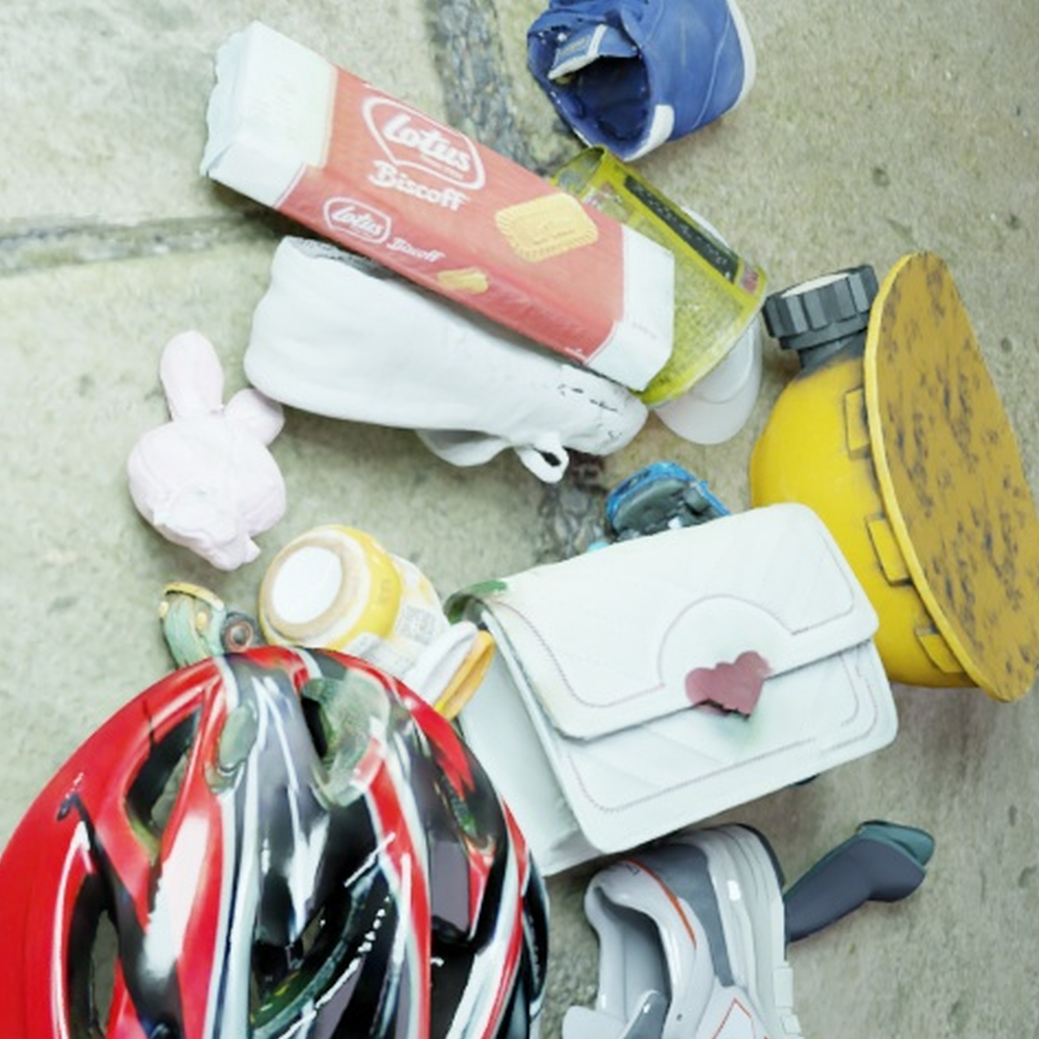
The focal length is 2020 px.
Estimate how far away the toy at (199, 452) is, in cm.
81.5
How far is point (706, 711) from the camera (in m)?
0.922
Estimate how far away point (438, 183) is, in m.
0.875
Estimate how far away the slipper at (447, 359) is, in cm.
91.9
